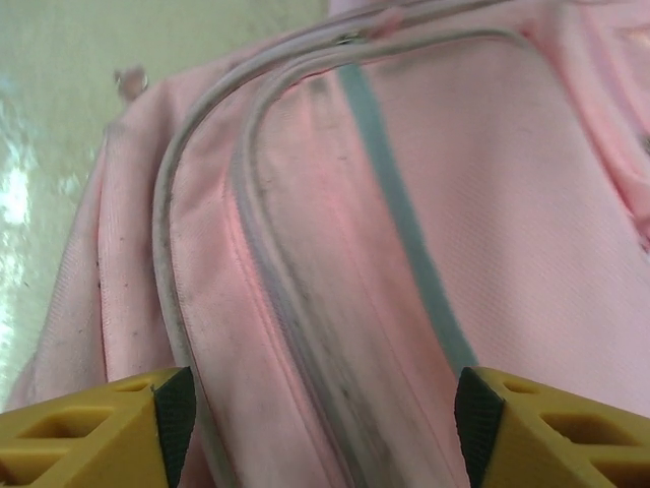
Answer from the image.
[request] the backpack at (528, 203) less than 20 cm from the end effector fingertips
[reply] yes
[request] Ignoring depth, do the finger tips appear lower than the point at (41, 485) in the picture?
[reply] no
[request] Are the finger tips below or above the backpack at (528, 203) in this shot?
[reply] below
